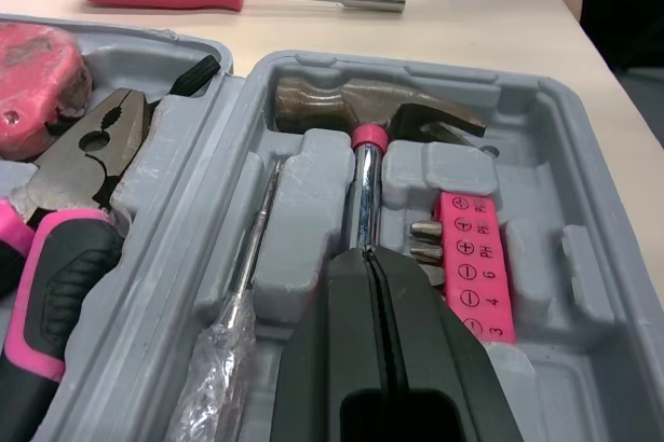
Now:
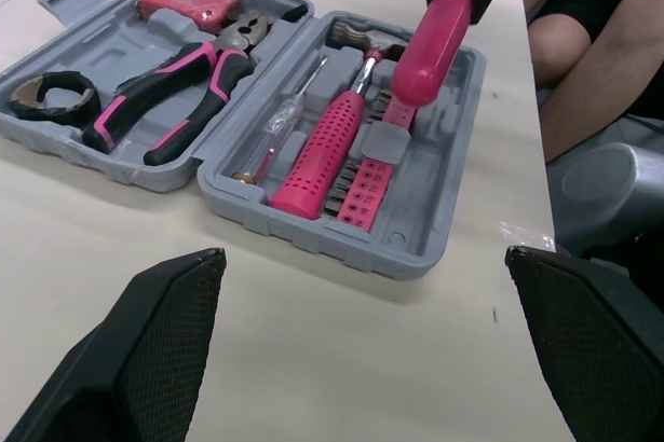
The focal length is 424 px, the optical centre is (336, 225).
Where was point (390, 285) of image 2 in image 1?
out of view
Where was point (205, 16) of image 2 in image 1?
[8, 125]
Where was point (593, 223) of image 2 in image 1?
out of view
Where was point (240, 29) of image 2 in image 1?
[84, 141]
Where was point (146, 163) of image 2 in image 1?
out of view
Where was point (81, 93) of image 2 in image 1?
out of view
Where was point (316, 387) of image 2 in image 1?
out of view
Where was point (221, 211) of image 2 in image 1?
out of view
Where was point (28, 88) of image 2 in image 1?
out of view
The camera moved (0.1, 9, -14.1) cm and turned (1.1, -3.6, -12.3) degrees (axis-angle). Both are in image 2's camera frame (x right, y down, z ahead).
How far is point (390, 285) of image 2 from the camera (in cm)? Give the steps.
Match in image 1: out of view, so can't triangulate
Estimated depth ≈ 17.6 cm
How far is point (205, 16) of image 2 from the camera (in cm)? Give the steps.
Match in image 1: (8, 125)
Lens distortion: small
Corrected for the turn = (8, 125) rotated by (-1.1, 3.6, 12.3) degrees = (76, 76)
Shift in x = 76 − 205 = -129 px
Pixels from centre = 76 − 336 = -260 px
Depth = (focal length × move right − pixels from centre × move ahead) ÷ shift = (424 × 0.1 − (-260) × (-14.1)) ÷ (-129) = (42.4 − 3666) ÷ (-129) = -3623.6 ÷ (-129) = 28.1 cm
